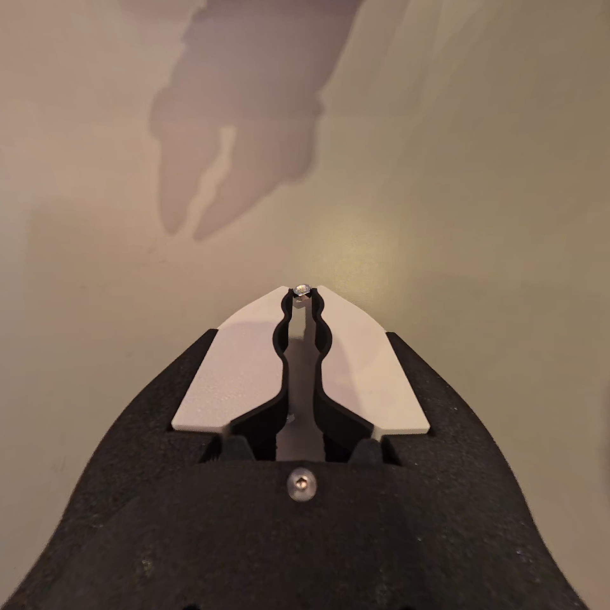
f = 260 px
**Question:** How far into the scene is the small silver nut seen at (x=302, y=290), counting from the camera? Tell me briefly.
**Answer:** 14.4cm from the camera.

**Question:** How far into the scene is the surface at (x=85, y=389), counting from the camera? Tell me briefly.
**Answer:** 16.7cm from the camera.

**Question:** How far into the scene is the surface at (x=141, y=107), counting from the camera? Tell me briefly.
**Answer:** 17.2cm from the camera.

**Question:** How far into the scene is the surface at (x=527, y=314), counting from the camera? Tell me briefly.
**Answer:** 15.5cm from the camera.

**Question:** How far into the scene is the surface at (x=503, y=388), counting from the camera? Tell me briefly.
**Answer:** 15.5cm from the camera.

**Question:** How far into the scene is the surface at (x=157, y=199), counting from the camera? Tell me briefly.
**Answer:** 16.9cm from the camera.

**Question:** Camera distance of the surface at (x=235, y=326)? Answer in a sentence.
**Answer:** The camera is 9.7cm from the surface at (x=235, y=326).

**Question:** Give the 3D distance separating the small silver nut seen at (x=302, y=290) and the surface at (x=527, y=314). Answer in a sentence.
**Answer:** It comes to 13.8cm.

